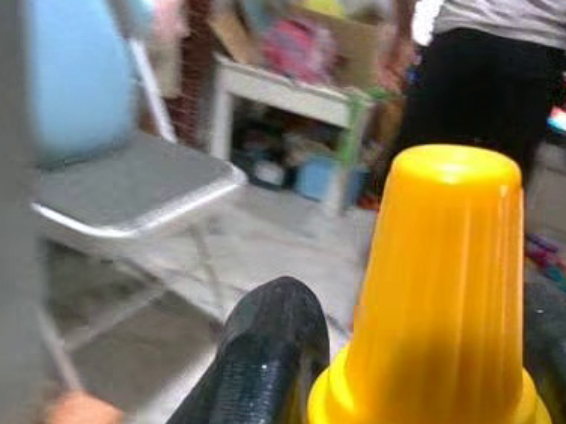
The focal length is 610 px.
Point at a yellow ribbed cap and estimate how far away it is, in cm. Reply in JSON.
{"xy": [434, 328], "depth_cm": 6.0}
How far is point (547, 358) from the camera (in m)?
0.07
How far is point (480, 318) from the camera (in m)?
0.06
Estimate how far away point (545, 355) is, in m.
0.07
